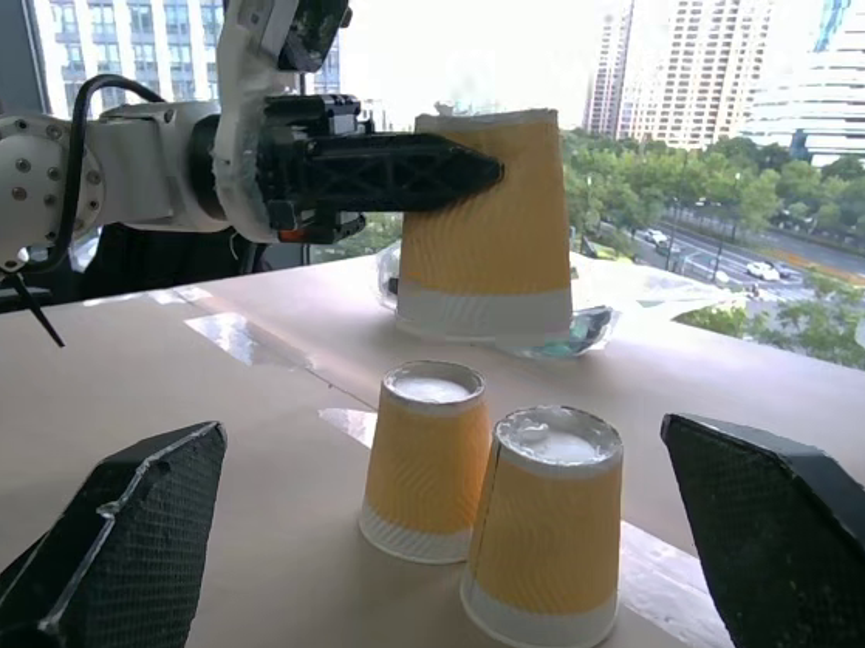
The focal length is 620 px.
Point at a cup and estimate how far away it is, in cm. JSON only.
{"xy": [432, 429], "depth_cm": 29.0}
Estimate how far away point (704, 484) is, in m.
0.089
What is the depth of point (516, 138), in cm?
24.0
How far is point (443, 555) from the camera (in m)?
0.302
